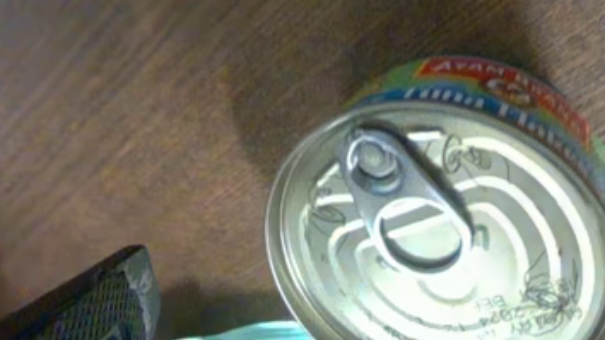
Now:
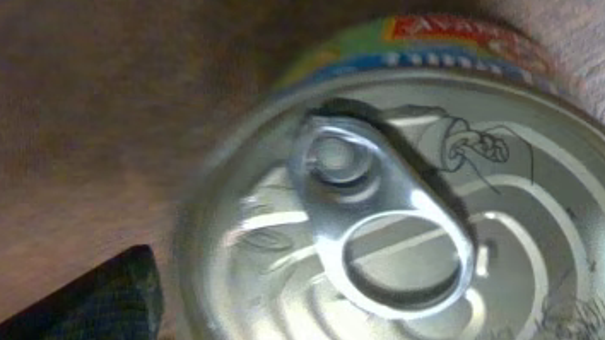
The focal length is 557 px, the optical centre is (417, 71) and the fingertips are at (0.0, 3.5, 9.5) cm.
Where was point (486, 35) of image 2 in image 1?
[490, 74]
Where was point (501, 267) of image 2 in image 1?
[492, 246]
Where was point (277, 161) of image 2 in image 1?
[335, 158]
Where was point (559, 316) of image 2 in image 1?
[538, 289]
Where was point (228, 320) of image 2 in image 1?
[305, 271]
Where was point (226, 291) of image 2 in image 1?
[302, 249]
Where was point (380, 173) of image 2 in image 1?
[402, 171]
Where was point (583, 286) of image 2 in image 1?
[554, 266]
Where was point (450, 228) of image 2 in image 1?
[451, 214]
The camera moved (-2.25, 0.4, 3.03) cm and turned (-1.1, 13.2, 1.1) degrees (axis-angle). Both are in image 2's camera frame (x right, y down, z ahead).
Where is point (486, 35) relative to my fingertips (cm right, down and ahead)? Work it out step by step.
Same point in image 1: (490, 74)
Lens distortion: small
Corrected for the turn = (490, 74) rotated by (1.1, -13.2, -1.1) degrees = (361, 63)
Parallax in x = 361 - 486 = -125 px
Pixels from centre = 361 - 417 = -56 px
Depth = (focal length * move right - pixels from centre * move ahead) / parallax = (557 * (-2.25) - (-56) * 3.03) / (-125) = (-1253.25 - (-169.68)) / (-125) = -1083.57 / (-125) = 8.7 cm
Right of the camera = (x - centre x) * depth / focal length = (486 - 417) * 8.7 / 557 = 1.1 cm
Down from the camera = (y - centre y) * depth / focal length = (35 - 71) * 8.7 / 557 = -0.6 cm
From the fingertips = (right, down, depth) - fingertips = (1.1, -0.6, 8.7) - (0.0, 3.5, 9.5) = (1.1, -4.1, -0.8) cm
Between the fingers? no
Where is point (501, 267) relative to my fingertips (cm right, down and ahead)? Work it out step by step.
Same point in image 1: (492, 246)
Lens distortion: small
Corrected for the turn = (492, 246) rotated by (1.1, -13.2, -1.1) degrees = (366, 233)
Parallax in x = 366 - 501 = -135 px
Pixels from centre = 366 - 417 = -51 px
Depth = (focal length * move right - pixels from centre * move ahead) / parallax = (557 * (-2.25) - (-51) * 3.03) / (-135) = (-1253.25 - (-154.53)) / (-135) = -1098.72 / (-135) = 8.1 cm
Right of the camera = (x - centre x) * depth / focal length = (501 - 417) * 8.1 / 557 = 1.2 cm
Down from the camera = (y - centre y) * depth / focal length = (267 - 71) * 8.1 / 557 = 2.9 cm
From the fingertips = (right, down, depth) - fingertips = (1.2, 2.9, 8.1) - (0.0, 3.5, 9.5) = (1.2, -0.6, -1.4) cm
Between the fingers? maybe
